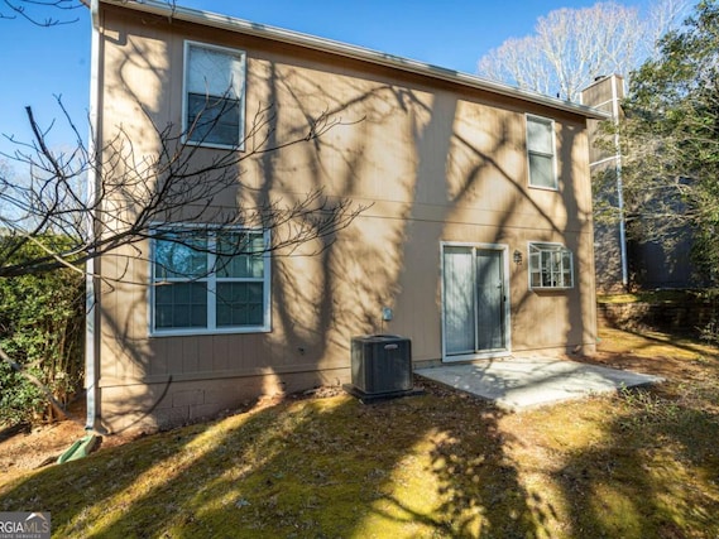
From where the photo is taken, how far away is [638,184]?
8823 mm

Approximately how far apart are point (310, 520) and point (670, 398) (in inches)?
183

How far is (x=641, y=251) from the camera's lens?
523 inches

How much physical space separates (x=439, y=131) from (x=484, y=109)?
1.11 m

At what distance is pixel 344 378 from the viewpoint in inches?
238

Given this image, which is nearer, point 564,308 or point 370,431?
point 370,431

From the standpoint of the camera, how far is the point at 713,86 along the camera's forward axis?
20.1ft

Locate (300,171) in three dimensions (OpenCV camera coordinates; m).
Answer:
(-0.83, -1.38, 5.94)

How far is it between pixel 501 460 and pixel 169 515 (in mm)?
2586

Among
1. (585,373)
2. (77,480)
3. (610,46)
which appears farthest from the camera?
(610,46)

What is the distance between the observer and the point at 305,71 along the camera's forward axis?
20.0 ft

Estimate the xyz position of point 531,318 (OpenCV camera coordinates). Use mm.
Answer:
(3135, 898, 7545)

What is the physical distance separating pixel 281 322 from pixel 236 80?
3.31 m

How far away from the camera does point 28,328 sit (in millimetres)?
5127

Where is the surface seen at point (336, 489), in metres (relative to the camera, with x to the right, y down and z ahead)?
(-0.17, 1.66, 3.18)

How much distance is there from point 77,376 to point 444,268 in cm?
540

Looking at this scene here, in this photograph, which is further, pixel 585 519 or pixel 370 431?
pixel 370 431

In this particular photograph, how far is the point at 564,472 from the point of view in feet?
10.8

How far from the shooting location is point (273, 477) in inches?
135

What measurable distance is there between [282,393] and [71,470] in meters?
2.34

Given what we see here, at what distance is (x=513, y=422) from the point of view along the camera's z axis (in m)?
4.33

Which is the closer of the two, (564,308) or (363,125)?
(363,125)

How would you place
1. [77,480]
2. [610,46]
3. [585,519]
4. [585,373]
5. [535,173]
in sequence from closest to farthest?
[585,519] < [77,480] < [585,373] < [535,173] < [610,46]
